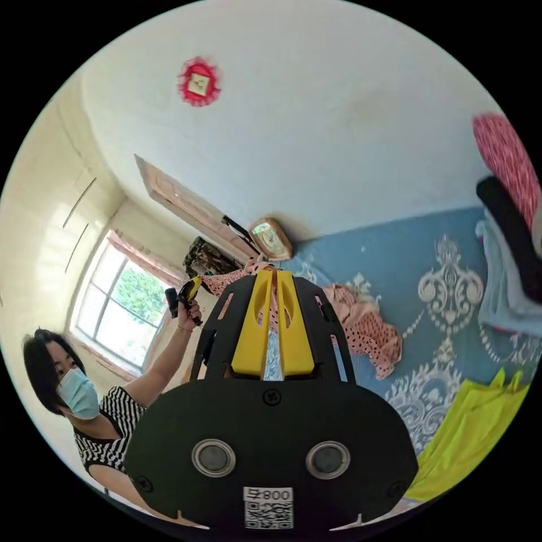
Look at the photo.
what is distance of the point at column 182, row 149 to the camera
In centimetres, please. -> 69.1
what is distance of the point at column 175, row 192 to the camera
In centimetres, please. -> 141.3
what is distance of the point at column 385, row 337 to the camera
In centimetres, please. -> 35.8
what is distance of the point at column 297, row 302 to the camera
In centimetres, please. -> 9.0
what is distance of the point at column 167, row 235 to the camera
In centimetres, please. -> 264.4
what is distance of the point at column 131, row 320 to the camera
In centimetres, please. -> 247.2
